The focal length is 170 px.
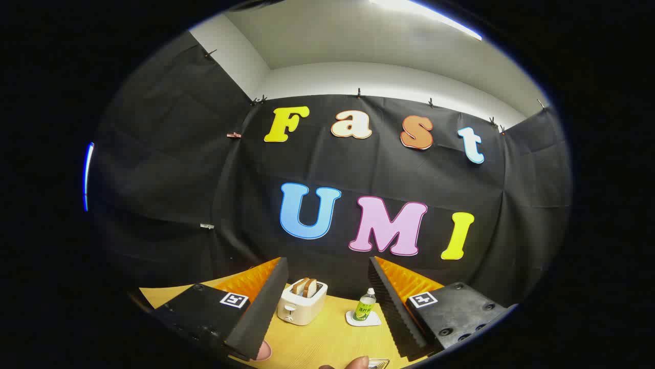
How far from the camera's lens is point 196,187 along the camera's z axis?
2.646ft

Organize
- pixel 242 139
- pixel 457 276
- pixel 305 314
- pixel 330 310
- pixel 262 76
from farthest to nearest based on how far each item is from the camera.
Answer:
pixel 262 76 → pixel 242 139 → pixel 457 276 → pixel 330 310 → pixel 305 314

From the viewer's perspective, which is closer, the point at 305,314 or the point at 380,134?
the point at 305,314

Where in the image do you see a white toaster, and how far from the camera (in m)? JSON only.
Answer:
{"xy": [302, 303], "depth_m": 0.414}

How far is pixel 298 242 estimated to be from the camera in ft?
2.81

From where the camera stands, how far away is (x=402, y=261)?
0.73m

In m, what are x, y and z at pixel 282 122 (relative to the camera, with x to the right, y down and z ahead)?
(-0.343, -0.547, 1.045)

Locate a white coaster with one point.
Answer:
(372,321)

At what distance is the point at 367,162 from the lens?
0.87 m

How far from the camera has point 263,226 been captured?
922 millimetres

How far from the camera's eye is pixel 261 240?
35.78 inches

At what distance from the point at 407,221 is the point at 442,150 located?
51.8 centimetres

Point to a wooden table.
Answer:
[327,341]

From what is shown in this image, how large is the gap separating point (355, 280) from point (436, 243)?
47.3 cm

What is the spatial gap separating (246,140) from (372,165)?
3.012 ft

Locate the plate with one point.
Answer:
(264, 351)

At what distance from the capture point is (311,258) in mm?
828

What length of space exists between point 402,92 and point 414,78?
13.48 inches

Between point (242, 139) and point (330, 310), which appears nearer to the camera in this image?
point (330, 310)

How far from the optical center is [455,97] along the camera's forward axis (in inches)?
37.29

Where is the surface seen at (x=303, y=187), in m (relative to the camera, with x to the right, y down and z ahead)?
(-0.152, -0.025, 0.910)

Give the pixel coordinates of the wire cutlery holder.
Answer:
[377, 364]
